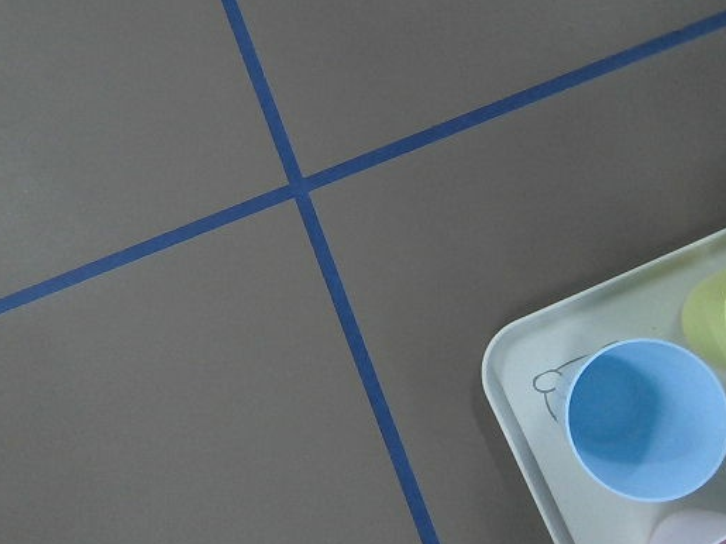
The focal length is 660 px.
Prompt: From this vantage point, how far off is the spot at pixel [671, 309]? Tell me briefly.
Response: 15.9 in, roughly.

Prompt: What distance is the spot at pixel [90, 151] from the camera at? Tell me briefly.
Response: It's about 17.7 in away.

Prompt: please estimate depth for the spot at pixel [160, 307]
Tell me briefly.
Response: It's about 17.1 in away.

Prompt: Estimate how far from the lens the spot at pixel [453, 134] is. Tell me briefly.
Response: Somewhere near 16.9 in.

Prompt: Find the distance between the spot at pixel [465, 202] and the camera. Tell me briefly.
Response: The camera is 16.7 in from the spot at pixel [465, 202].

